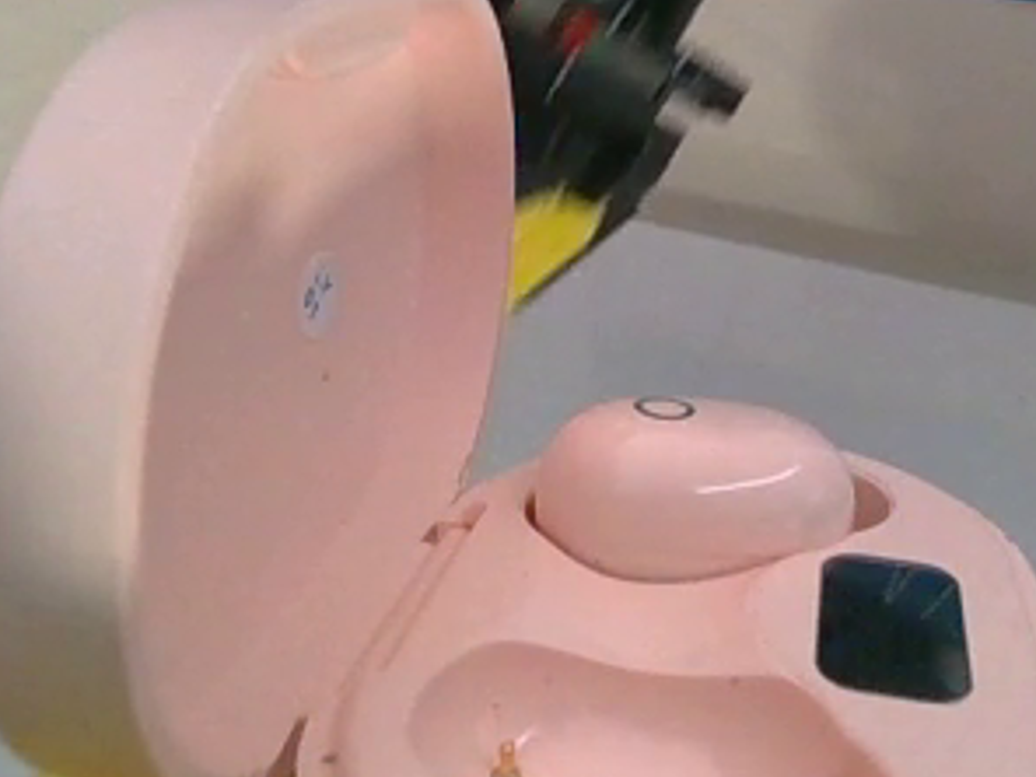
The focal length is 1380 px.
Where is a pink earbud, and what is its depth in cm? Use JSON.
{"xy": [663, 488], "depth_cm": 8.8}
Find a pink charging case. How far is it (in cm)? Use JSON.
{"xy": [670, 736], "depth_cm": 7.6}
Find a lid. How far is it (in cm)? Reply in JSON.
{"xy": [211, 421], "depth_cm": 6.9}
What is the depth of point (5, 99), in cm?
74.1
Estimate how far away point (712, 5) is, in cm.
75.6
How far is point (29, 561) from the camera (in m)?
0.060
